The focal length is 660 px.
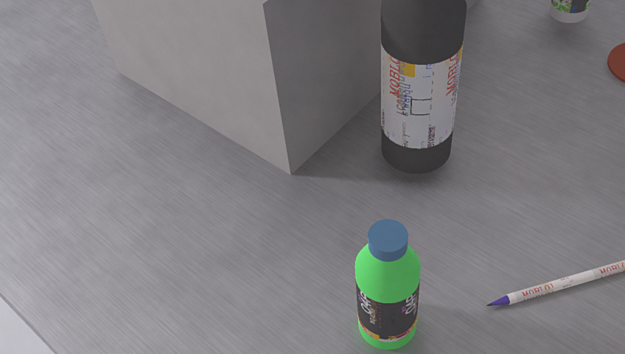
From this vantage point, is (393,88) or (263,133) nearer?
(393,88)

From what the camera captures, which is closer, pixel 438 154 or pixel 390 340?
pixel 390 340

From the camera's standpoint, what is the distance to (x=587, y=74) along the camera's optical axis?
2.565 feet

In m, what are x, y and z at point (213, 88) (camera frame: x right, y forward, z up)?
(-0.107, 0.709, 0.096)

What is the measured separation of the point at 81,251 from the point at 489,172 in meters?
0.432

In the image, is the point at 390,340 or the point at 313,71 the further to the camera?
the point at 313,71

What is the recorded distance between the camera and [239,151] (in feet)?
2.451

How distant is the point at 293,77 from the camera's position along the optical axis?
63.7cm

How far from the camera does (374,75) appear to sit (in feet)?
2.501

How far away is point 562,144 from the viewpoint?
2.342 ft

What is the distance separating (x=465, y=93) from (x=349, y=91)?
5.76 inches

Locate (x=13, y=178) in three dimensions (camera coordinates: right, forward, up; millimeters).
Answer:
(-340, 748, -2)

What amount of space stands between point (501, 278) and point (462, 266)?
3.7cm

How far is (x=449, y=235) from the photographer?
0.649 meters

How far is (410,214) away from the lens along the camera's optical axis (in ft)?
2.199

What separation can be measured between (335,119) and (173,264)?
0.239m

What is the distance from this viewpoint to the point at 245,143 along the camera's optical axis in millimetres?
742
